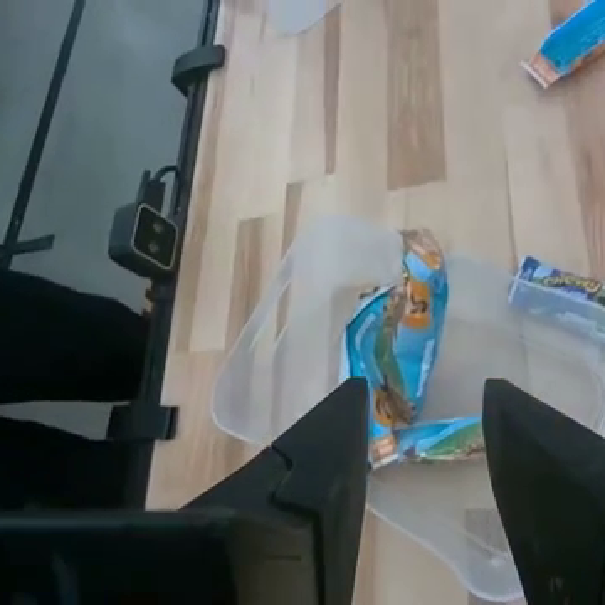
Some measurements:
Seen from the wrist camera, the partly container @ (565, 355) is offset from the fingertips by 10.3 cm to the right.
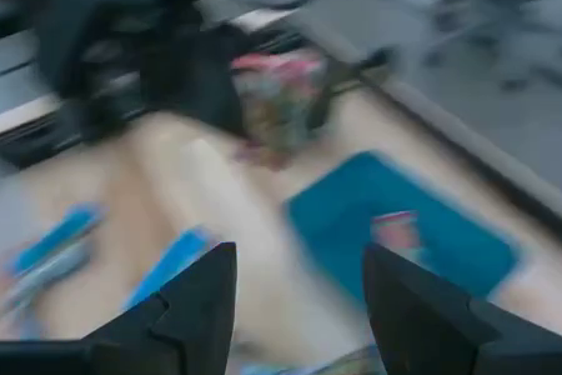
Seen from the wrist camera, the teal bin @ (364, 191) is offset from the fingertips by 10.5 cm to the right.
